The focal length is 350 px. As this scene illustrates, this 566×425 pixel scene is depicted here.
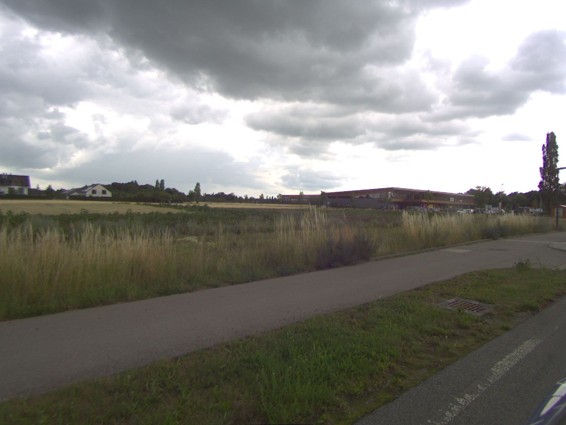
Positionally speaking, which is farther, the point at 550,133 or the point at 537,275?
the point at 550,133

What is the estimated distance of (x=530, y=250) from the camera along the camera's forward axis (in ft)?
38.7

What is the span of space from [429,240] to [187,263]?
9.54 metres

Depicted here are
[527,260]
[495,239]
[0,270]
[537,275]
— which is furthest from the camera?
[495,239]

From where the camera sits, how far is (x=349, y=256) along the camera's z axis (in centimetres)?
1012

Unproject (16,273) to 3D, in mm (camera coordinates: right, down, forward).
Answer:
(-4360, 960, 5805)

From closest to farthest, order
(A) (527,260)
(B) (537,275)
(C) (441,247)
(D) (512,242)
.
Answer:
(B) (537,275), (A) (527,260), (C) (441,247), (D) (512,242)

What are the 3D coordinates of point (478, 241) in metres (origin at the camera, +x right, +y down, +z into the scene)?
(8.53, 1.18, 15.21)

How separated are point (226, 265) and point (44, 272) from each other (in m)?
3.55

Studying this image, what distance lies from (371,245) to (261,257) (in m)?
3.60

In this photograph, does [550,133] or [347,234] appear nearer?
[347,234]

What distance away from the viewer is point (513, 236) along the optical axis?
17380mm

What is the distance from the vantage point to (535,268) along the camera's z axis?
845 centimetres

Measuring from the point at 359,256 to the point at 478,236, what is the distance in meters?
8.87

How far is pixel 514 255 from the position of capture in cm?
1072

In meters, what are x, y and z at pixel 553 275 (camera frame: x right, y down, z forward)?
(5.91, 1.32, 7.62)

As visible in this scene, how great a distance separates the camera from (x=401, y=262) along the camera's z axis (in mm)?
9610

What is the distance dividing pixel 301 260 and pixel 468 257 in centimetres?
532

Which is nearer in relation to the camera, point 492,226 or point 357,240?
point 357,240

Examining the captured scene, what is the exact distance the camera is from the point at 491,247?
42.2ft

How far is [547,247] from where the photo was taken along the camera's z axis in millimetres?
12626

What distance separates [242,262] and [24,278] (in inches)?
167

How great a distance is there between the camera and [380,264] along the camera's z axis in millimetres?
9551
